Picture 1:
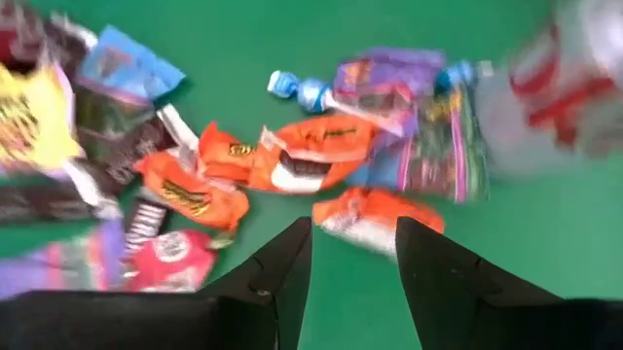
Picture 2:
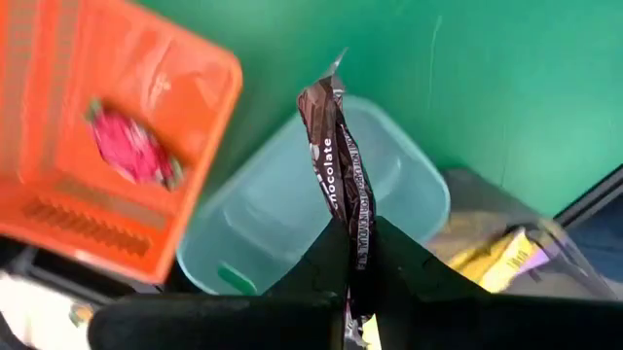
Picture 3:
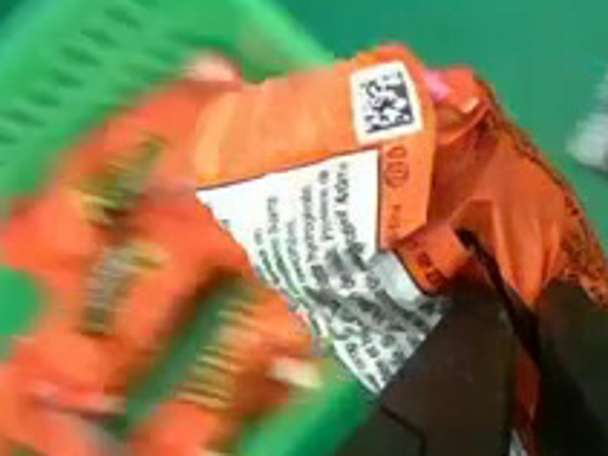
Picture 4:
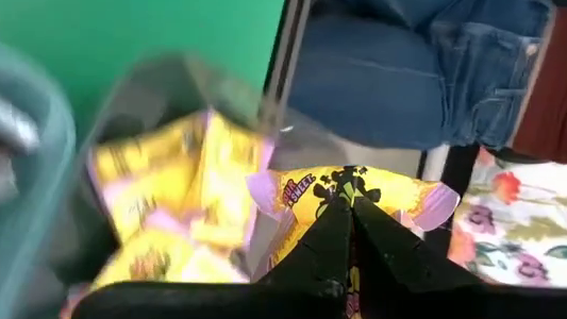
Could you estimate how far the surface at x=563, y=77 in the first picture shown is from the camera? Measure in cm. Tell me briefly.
Somewhere near 11.5 centimetres.

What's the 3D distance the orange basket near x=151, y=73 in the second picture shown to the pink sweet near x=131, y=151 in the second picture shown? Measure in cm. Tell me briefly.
roughly 5.1 centimetres

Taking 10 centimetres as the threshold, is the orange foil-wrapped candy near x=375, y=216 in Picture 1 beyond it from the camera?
yes

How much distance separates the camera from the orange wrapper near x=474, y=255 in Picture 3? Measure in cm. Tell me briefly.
It's 9.7 centimetres away.

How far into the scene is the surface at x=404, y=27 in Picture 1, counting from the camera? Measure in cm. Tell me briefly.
Approximately 22.3 centimetres.

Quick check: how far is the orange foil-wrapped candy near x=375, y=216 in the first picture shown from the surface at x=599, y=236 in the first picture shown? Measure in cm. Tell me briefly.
roughly 14.7 centimetres

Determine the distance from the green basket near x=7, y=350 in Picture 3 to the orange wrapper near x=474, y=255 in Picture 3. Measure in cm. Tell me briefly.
Roughly 19.3 centimetres in a straight line.

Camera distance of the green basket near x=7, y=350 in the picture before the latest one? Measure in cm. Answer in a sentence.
The camera is 26.2 centimetres from the green basket near x=7, y=350 in the picture before the latest one.

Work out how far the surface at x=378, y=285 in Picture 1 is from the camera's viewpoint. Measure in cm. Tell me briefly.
Around 19.6 centimetres.

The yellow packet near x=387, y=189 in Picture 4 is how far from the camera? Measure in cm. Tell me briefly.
That's 11.2 centimetres.

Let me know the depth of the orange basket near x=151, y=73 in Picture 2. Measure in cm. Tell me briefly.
Roughly 19.7 centimetres.

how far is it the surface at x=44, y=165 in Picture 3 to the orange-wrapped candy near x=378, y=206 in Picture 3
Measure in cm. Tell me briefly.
I get 17.4 centimetres.

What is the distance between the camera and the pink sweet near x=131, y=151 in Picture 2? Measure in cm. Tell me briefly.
20.3 centimetres.

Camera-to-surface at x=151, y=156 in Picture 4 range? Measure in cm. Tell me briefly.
About 20.3 centimetres from the camera.

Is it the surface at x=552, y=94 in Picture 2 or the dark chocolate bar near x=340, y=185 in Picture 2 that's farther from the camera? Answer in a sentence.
The surface at x=552, y=94 in Picture 2 is the more distant one.

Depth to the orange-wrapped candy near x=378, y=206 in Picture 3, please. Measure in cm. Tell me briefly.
Its depth is about 9.5 centimetres.

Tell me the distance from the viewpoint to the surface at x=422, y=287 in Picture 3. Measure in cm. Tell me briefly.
Maybe 9.7 centimetres.

